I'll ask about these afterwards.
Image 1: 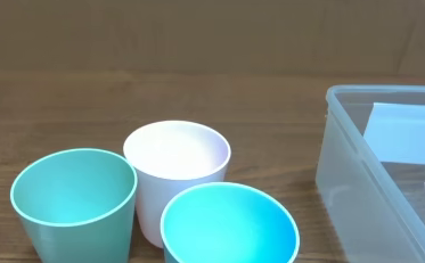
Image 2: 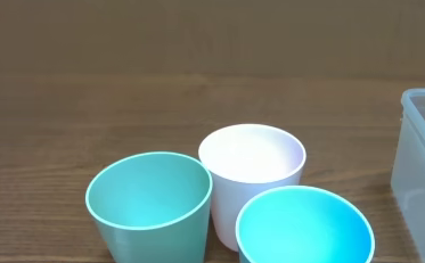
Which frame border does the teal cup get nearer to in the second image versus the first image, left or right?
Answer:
right
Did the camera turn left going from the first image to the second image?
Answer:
yes
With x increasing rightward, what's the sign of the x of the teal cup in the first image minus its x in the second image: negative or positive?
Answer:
negative
